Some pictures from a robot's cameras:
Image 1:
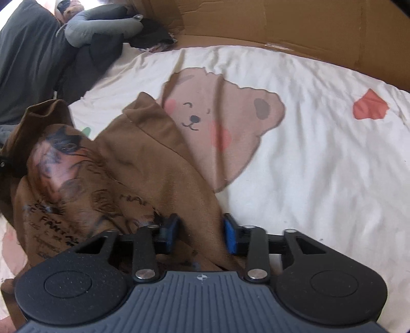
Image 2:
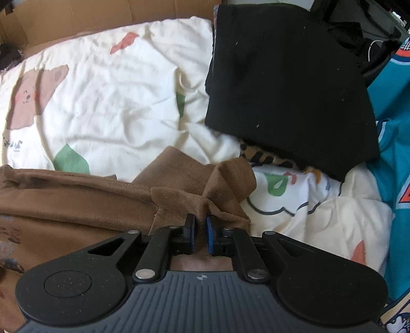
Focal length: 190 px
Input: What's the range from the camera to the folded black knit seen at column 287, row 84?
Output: Looks like 186mm.
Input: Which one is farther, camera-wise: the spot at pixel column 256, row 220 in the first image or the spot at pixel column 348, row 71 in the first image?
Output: The spot at pixel column 348, row 71 in the first image is further.
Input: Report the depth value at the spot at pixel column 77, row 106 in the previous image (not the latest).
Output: Depth: 363mm.
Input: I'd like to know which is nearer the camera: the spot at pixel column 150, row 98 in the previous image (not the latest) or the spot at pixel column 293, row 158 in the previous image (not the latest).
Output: That's the spot at pixel column 293, row 158 in the previous image (not the latest).
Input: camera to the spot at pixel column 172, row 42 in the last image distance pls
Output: About 302mm from the camera.
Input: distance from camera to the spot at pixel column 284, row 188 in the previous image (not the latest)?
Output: It's 159mm away.
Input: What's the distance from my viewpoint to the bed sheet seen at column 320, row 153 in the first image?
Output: 165mm or so.
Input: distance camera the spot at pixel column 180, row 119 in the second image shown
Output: 239mm or so.
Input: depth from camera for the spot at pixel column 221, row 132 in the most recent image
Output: Approximately 225mm.
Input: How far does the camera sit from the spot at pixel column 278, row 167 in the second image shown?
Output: I'd estimate 219mm.
